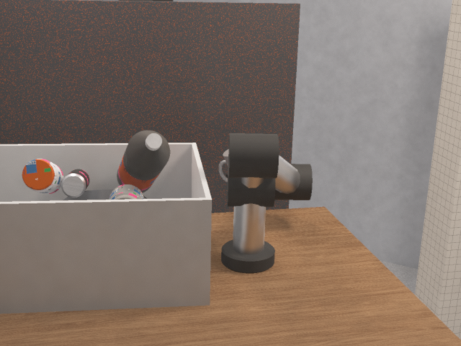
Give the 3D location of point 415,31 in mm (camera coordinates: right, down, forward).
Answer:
(923, -707, 3194)

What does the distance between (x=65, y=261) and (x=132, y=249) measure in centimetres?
12.5

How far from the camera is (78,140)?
6.290ft

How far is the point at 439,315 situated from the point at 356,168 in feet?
3.397

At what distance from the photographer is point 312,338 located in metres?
1.149

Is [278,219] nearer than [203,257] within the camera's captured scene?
No

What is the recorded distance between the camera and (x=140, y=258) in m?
1.203

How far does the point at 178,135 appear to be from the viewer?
6.501ft

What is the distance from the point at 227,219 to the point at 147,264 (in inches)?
19.57

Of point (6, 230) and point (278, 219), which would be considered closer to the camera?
point (6, 230)

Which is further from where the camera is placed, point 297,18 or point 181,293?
point 297,18

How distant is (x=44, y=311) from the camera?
1211 millimetres

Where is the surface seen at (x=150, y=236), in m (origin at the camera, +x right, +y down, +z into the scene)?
(-0.148, 0.119, 1.192)

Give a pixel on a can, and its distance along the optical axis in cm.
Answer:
(75, 183), 139.6 cm

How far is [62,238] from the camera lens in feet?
3.841

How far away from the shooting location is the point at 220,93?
1972 millimetres

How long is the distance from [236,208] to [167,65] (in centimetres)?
69.2

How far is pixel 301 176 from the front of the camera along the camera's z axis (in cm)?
156.1
